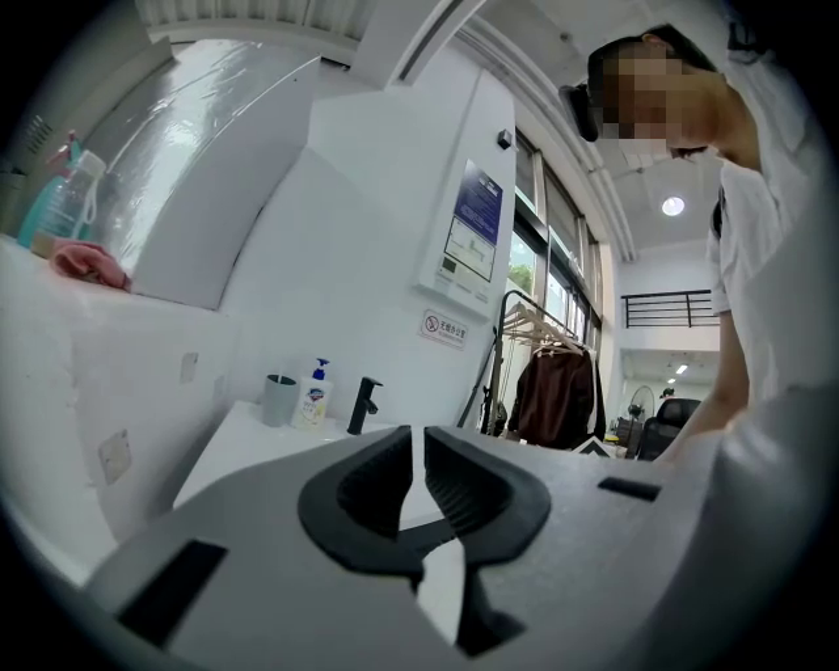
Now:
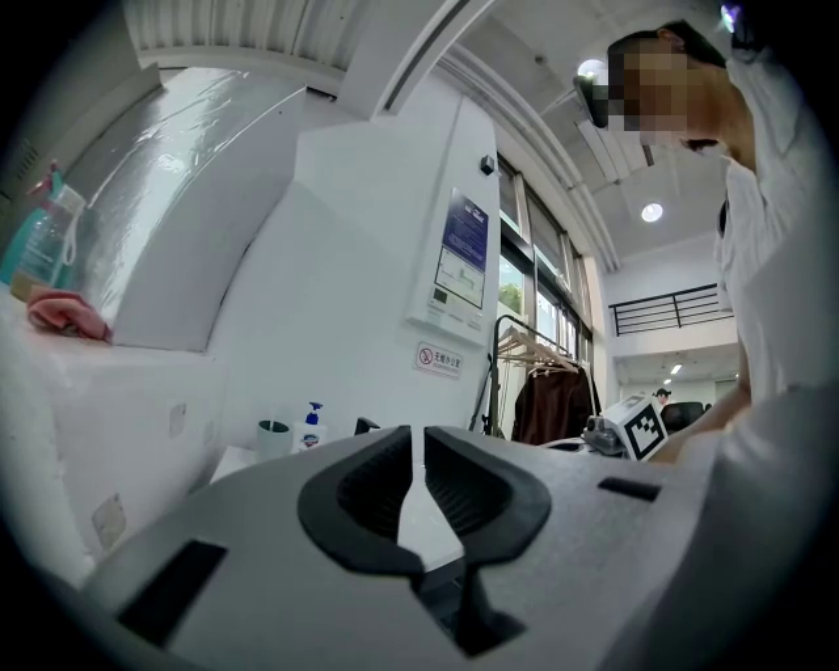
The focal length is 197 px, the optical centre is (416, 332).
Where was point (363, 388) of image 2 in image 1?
[369, 350]
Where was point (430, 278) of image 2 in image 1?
[440, 247]
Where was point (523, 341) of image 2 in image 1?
[530, 318]
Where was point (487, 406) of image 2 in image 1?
[488, 379]
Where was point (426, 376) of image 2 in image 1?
[431, 344]
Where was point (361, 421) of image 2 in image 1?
[365, 380]
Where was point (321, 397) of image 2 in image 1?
[328, 353]
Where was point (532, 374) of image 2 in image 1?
[537, 353]
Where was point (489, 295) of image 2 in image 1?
[499, 269]
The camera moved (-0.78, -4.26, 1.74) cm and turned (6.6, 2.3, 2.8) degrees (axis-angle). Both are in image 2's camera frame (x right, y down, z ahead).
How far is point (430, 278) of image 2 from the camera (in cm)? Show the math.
In image 1: (440, 247)
Lens distortion: small
With the camera's turn undone = (440, 247) rotated by (-6.6, -2.3, -2.8) degrees = (428, 272)
Shift in y = 272 − 278 = -6 px, too small to triangulate
Estimated depth ≈ 81.6 cm
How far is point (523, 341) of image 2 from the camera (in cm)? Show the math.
In image 1: (530, 318)
Lens distortion: too large to triangulate
Estimated depth ≈ 101.1 cm
